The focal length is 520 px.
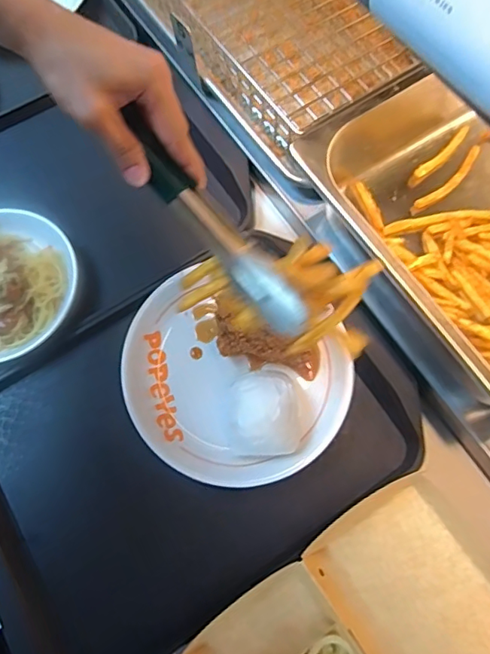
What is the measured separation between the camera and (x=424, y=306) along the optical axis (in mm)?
419

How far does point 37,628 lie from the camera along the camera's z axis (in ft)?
1.549

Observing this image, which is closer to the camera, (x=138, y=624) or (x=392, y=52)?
(x=138, y=624)

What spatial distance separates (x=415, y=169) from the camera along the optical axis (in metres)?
0.563

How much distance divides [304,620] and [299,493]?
10.5cm

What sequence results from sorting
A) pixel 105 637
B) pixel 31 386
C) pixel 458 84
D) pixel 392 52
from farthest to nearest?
pixel 392 52 → pixel 31 386 → pixel 105 637 → pixel 458 84

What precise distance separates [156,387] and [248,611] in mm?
218

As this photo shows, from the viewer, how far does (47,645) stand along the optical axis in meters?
0.466

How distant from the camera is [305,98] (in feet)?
1.940

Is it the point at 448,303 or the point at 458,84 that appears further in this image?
the point at 448,303

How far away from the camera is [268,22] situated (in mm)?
625

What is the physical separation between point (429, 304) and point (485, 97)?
9.26 inches

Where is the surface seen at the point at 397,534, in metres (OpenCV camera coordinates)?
(0.137, 0.184, 0.492)

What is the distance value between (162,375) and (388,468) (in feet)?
0.780

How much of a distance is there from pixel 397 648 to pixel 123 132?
1.573 ft

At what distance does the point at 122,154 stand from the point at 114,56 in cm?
6.2

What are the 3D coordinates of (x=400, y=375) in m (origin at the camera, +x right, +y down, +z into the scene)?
(0.157, 0.045, 0.538)

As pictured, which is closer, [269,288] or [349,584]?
[269,288]

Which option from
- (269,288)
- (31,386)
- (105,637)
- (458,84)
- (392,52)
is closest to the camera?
(458,84)

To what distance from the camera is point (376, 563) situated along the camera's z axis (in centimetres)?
49.1

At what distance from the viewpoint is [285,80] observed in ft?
1.961

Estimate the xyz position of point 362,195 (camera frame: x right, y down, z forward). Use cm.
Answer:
(12.5, -14.5, 55.4)

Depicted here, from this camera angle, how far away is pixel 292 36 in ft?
2.023
